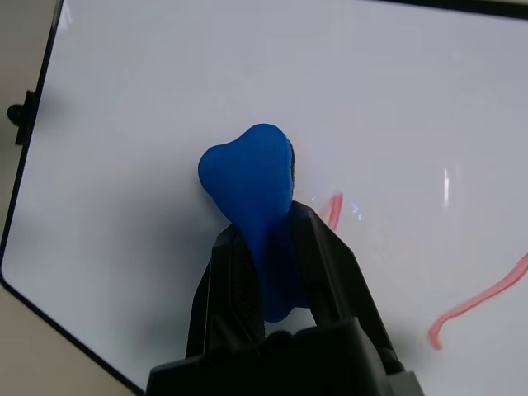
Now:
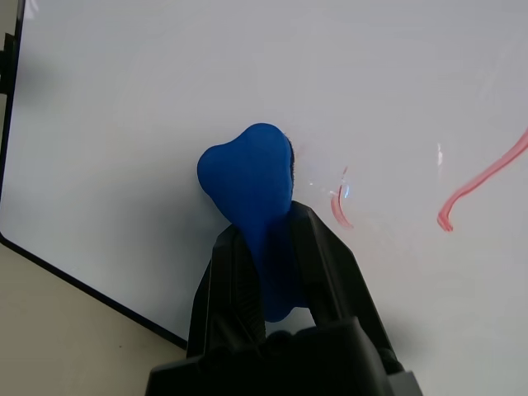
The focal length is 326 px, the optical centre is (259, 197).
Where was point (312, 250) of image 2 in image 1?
on the gripper
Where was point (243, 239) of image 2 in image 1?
on the gripper
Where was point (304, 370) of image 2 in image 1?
on the gripper
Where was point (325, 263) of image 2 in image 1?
on the gripper
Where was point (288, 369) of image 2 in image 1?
on the gripper
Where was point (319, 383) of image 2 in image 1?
on the gripper
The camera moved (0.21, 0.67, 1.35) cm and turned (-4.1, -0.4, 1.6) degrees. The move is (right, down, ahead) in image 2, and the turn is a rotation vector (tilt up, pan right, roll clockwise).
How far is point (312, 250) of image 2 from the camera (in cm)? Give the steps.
Same point in image 1: it moves with the camera, so can't triangulate
Estimated depth ≈ 9.4 cm
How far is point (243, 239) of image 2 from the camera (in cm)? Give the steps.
Same point in image 1: it moves with the camera, so can't triangulate
Estimated depth ≈ 12.0 cm
